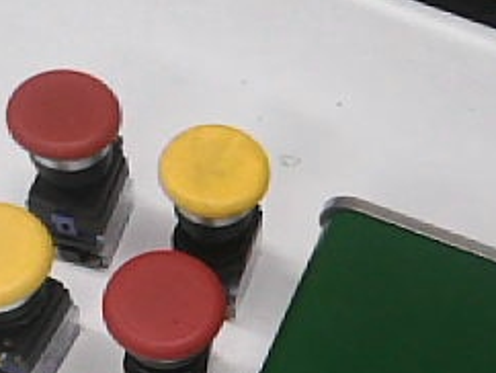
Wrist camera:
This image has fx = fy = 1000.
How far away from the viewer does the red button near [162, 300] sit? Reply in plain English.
The depth is 31.4 cm.

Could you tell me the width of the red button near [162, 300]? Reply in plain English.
About 3.7 cm, judging by the image.

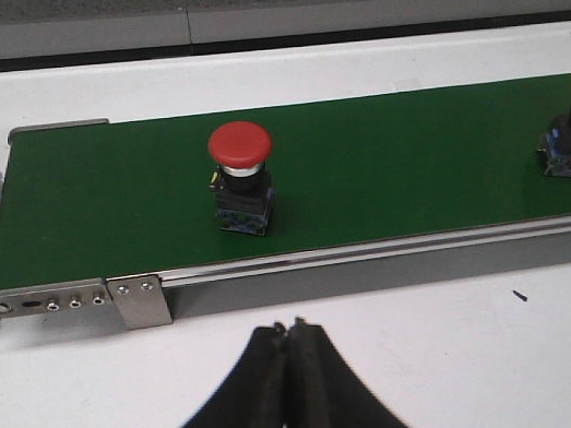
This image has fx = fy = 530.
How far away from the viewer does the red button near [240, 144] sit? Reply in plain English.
The depth is 31.8 cm.

